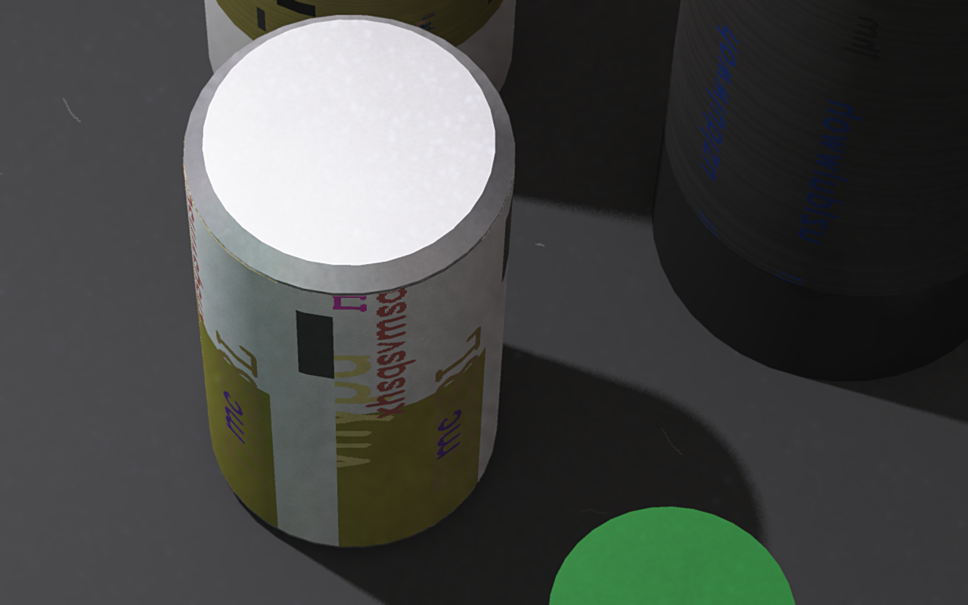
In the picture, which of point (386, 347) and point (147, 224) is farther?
point (147, 224)

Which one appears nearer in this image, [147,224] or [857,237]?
[857,237]

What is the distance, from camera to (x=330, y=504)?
2.273 feet

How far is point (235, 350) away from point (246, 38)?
113 millimetres

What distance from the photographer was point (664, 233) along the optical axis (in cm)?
74.5

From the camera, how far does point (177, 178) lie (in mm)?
764

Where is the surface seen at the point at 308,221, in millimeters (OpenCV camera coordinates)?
(-34, -16, 616)

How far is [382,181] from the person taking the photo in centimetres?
62.1

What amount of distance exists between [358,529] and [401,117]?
115 millimetres

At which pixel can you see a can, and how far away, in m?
(351, 274), 0.612 m

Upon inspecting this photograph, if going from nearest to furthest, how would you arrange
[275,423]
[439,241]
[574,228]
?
[439,241] < [275,423] < [574,228]

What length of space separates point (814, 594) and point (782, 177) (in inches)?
3.96

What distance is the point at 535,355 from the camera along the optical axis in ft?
2.44

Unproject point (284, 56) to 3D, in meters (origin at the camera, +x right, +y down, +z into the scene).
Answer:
(-0.040, -0.050, 0.635)

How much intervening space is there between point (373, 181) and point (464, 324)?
40 millimetres

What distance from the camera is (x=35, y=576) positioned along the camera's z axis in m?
0.71

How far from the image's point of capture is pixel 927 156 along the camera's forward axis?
2.155ft

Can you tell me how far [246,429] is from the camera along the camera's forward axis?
680 mm
